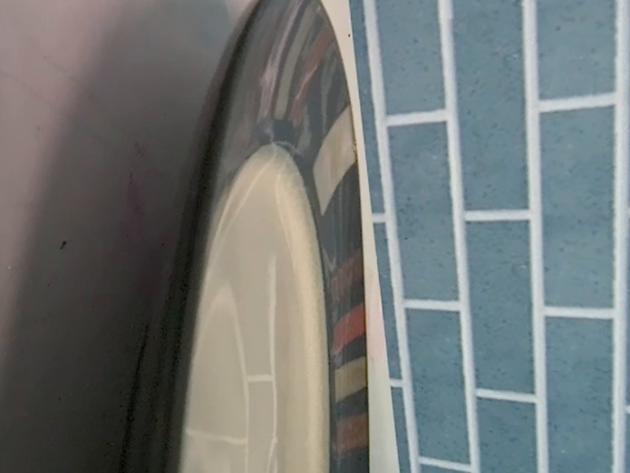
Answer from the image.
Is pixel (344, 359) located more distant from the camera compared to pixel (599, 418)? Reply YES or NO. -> NO
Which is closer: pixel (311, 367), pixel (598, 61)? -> pixel (311, 367)
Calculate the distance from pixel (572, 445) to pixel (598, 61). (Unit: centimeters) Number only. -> 24
